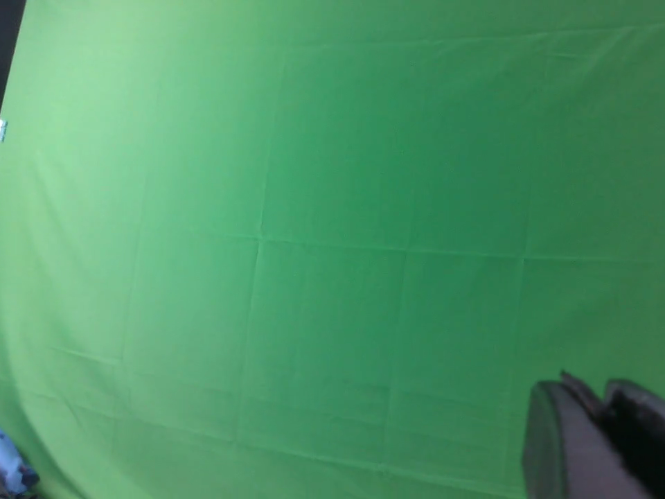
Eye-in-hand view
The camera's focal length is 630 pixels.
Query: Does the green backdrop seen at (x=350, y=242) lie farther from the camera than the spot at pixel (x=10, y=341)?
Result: no
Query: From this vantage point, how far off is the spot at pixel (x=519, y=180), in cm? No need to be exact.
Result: 64
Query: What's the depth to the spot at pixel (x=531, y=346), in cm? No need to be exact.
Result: 62
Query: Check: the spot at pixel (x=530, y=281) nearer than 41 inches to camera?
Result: yes
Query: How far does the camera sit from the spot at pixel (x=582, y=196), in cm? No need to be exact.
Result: 62
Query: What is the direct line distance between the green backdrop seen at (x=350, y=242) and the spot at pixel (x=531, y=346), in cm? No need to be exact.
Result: 22
